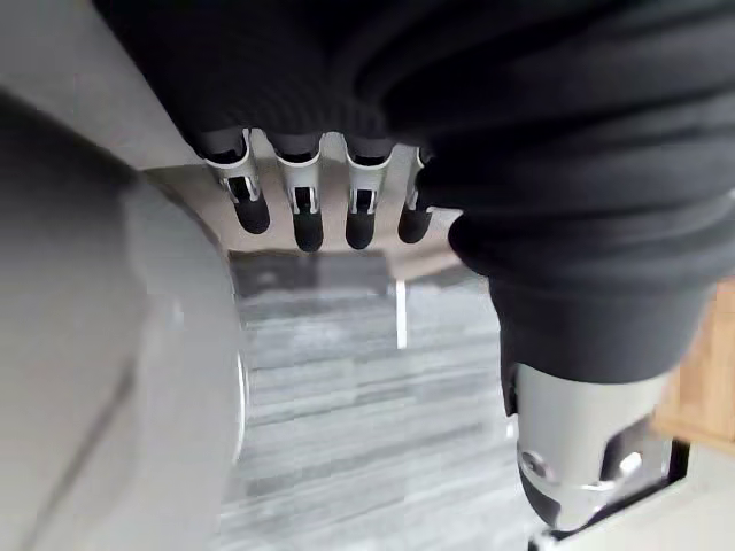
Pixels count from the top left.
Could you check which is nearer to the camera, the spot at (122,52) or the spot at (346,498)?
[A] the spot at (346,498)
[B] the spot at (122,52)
B
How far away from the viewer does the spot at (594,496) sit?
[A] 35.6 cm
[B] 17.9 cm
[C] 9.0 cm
C
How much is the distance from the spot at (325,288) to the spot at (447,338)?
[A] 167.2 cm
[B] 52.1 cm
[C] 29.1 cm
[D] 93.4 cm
C
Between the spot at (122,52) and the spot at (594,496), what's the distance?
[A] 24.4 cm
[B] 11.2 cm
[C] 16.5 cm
A
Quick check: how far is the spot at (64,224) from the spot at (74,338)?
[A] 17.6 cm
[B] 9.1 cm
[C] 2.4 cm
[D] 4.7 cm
D
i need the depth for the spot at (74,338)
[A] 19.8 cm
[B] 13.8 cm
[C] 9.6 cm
B
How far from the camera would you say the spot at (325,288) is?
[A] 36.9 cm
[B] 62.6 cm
B
